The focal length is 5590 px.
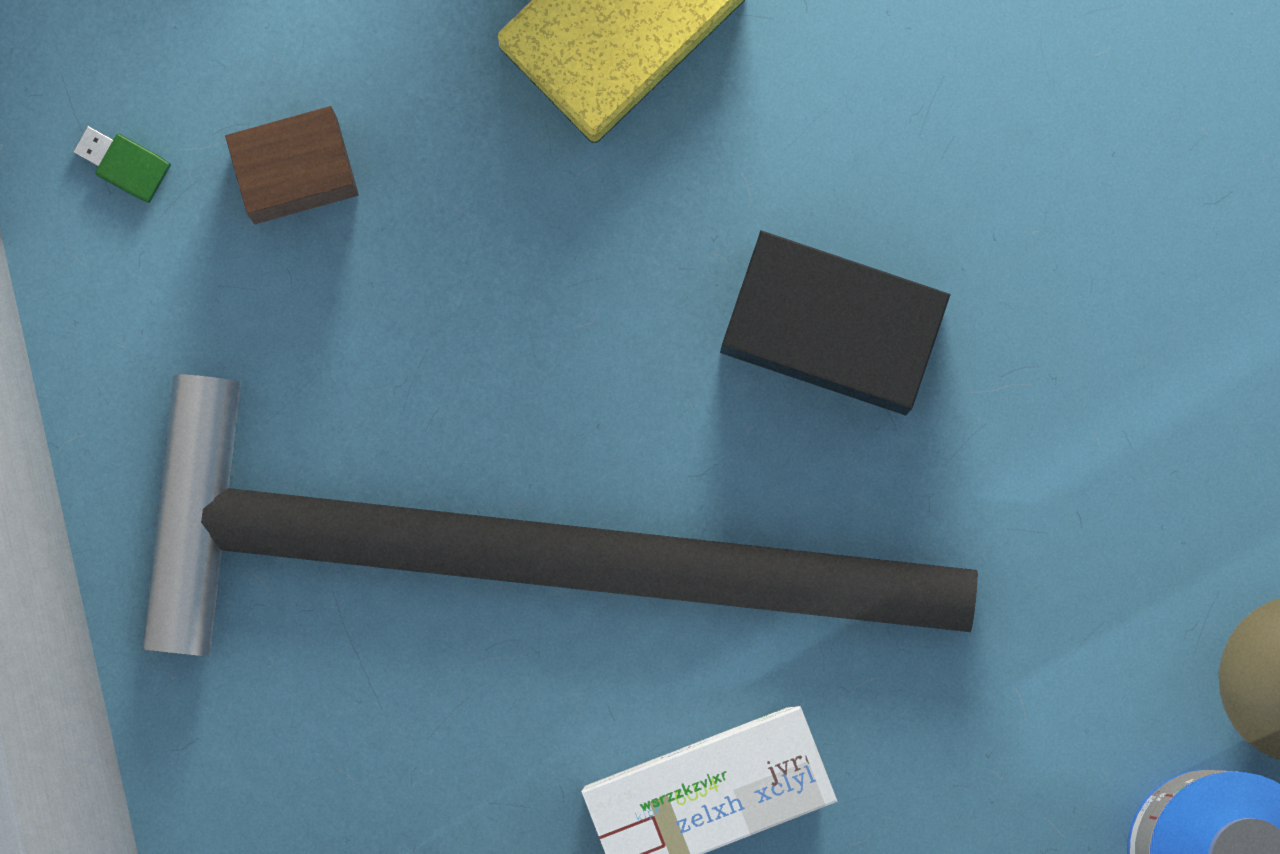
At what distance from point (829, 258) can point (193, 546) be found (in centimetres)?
27.6

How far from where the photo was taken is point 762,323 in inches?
86.08

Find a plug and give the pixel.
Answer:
(123, 163)

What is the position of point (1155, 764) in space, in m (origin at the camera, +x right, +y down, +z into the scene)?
(0.206, 0.135, 2.232)

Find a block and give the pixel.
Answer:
[291,165]

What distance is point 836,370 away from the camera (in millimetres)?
2185

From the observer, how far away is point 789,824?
2230 mm

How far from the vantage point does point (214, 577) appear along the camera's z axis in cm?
221.6

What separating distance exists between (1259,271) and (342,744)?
0.41 metres

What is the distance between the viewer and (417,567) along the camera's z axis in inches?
87.25

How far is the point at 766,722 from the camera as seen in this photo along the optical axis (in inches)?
80.58

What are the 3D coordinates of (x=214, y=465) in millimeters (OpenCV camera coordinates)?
(-168, 15, 2213)

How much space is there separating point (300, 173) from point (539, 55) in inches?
4.17

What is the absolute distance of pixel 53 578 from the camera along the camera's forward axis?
2138 millimetres

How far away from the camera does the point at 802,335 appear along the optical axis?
2.19 m

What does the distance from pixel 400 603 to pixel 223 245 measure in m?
0.16
